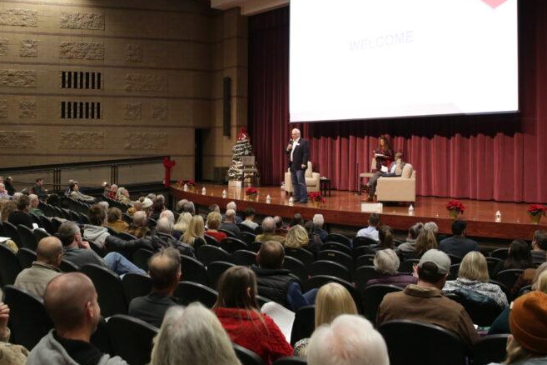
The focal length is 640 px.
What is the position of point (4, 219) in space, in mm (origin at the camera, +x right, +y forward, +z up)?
(-2910, 6824, -401)

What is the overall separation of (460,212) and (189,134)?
32.2ft

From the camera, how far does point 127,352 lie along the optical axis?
2.55m

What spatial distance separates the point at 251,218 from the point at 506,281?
4116mm

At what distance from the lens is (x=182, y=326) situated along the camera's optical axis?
1637 millimetres

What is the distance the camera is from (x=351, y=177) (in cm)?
1438

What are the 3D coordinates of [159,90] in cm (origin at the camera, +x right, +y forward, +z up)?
(-308, 1704, 248)

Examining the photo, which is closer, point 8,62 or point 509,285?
point 509,285

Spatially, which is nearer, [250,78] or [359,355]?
[359,355]

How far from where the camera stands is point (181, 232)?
6577 mm

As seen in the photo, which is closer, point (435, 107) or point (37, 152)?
point (435, 107)

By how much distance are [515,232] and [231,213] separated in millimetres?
3607

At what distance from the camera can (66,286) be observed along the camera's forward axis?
1.92 metres

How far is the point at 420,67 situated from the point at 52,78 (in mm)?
9478

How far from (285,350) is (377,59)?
34.6ft

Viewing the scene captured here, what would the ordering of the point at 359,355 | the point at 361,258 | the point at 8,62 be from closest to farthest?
1. the point at 359,355
2. the point at 361,258
3. the point at 8,62

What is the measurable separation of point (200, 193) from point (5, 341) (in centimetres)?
1107

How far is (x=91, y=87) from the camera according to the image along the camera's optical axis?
54.1 ft

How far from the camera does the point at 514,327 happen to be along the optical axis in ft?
6.98

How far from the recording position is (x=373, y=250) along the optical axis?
5.99m

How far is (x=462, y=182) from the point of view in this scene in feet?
40.2

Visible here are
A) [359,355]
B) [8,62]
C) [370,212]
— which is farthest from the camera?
[8,62]

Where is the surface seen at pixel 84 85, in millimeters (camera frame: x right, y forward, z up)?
(-4944, 16433, 2537)
